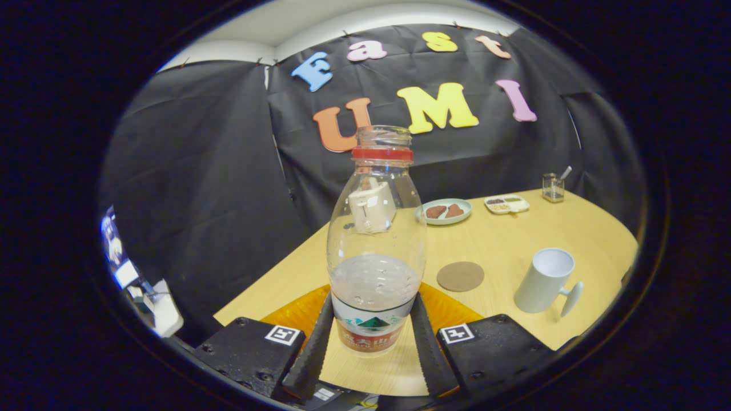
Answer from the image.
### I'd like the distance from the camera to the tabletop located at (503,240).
around 38.0 cm

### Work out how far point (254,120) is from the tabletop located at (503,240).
around 123.6 cm

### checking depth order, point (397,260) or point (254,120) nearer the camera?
point (397,260)

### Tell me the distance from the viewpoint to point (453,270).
around 33.8 cm

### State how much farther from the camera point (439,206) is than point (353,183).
around 56.2 cm

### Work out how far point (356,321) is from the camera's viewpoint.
around 9.8 cm

